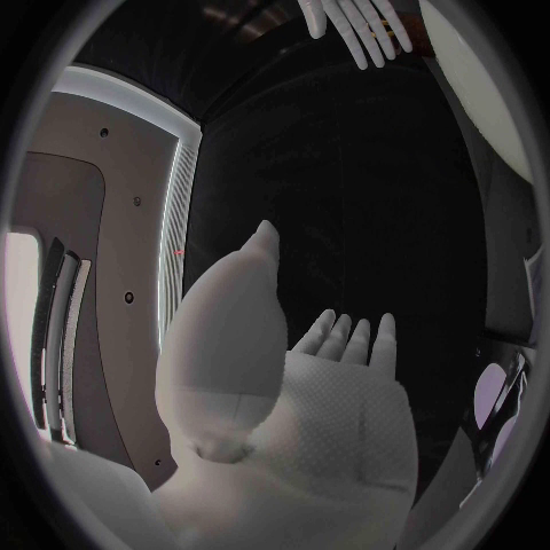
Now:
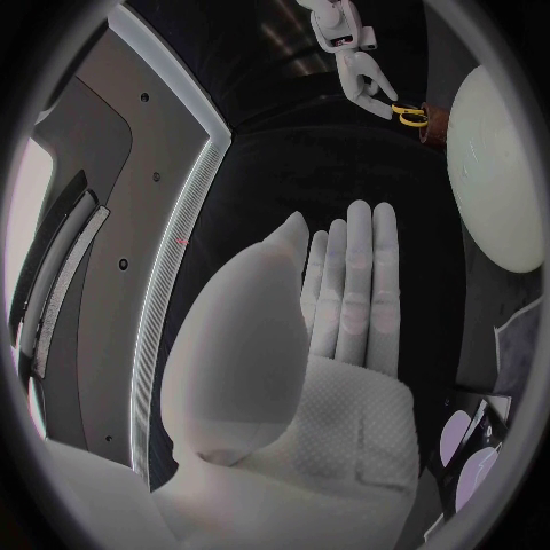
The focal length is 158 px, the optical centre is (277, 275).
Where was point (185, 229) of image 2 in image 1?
[178, 239]
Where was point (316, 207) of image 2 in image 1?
[300, 166]
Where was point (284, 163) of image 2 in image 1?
[258, 133]
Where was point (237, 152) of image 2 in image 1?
[210, 142]
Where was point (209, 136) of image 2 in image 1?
[178, 139]
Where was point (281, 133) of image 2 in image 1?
[248, 105]
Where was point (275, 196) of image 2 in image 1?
[257, 170]
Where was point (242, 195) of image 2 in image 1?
[224, 182]
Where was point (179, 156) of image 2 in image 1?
[153, 171]
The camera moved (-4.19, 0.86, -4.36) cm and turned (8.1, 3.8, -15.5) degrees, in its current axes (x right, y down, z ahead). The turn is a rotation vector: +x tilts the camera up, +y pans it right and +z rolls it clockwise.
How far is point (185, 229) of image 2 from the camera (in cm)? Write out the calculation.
Match in image 1: (178, 239)
Lens distortion: too large to triangulate
Depth ≈ 118.3 cm
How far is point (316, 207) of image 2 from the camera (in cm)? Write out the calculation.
Match in image 1: (300, 166)
Lens distortion: too large to triangulate
Depth ≈ 74.5 cm
